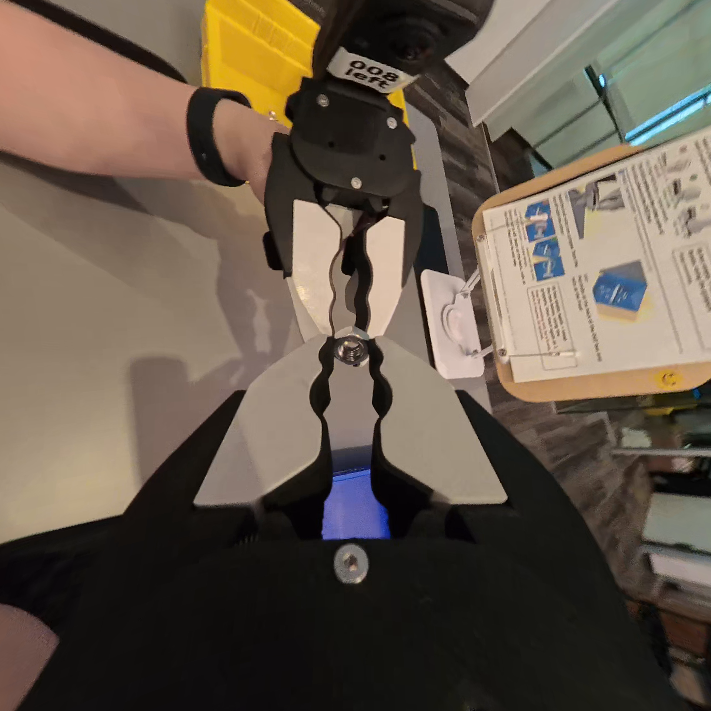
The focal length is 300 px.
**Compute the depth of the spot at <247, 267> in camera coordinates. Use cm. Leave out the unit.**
38.2

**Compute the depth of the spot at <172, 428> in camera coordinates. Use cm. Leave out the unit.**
29.9

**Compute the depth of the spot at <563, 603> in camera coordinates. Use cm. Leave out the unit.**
4.6

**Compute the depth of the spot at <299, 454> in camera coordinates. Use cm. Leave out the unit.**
7.4

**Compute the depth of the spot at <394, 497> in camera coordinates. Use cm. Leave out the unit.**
7.2

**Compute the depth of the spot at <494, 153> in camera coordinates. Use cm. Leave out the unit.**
306.6

